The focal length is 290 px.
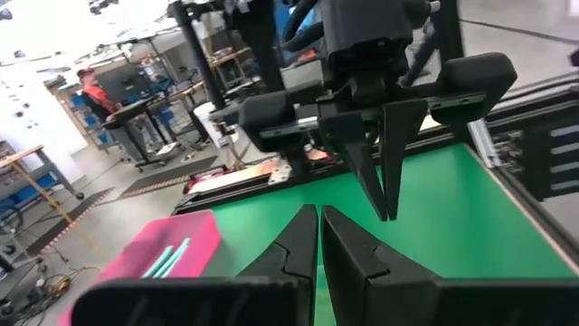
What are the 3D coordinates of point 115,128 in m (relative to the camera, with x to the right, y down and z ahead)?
(-2.493, -0.531, 4.105)

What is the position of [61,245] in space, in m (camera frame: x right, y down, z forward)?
(-2.477, 0.861, 3.122)

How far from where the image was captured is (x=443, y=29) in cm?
51.3

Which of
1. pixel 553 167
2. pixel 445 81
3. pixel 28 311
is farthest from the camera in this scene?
pixel 28 311

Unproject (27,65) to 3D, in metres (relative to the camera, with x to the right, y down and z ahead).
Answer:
(-3.928, -1.486, 4.313)

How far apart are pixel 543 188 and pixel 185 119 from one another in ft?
16.153

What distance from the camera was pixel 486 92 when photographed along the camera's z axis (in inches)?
7.81

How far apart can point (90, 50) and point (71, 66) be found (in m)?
0.381

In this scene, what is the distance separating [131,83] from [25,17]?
1757 mm

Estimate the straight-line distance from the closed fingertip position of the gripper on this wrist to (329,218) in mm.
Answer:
19

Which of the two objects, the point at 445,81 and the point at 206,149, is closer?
the point at 445,81

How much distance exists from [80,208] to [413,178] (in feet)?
15.099

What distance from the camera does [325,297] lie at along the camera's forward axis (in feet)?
1.332

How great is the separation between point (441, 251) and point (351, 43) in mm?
343

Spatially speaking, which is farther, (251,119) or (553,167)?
(553,167)

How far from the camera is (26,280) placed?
2573 mm

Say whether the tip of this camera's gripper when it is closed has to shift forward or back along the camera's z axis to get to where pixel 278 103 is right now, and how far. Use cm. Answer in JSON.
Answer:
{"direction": "forward", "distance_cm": 10.2}

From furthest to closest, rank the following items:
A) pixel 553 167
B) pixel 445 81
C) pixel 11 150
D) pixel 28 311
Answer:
pixel 11 150 > pixel 28 311 > pixel 553 167 > pixel 445 81

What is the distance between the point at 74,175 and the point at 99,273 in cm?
306.8

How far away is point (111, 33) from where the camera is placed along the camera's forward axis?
180.36 inches

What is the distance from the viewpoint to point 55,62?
14.582ft

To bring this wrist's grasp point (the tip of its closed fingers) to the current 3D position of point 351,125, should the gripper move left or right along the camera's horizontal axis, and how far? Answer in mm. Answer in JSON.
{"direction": "right", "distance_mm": 31}

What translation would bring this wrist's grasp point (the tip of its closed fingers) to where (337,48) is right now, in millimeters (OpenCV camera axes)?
(17, -89, 65)

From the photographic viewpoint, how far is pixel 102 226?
316.9cm

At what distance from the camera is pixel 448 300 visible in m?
0.035

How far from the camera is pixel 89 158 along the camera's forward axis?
4.970 metres

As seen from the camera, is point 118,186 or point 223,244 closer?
point 223,244
